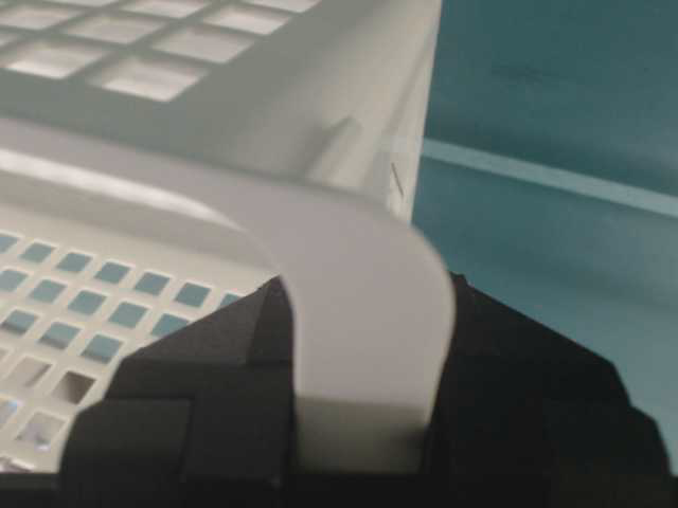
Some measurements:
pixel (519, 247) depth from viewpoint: 47.8 centimeters
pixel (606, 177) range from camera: 43.6 centimeters
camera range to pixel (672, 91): 40.0 centimeters
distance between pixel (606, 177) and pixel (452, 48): 12.7 centimeters
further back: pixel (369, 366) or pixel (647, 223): Pixel (647, 223)
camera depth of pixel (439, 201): 48.3 centimeters
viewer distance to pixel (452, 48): 43.2 centimeters
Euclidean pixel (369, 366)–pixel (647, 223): 40.6 centimeters
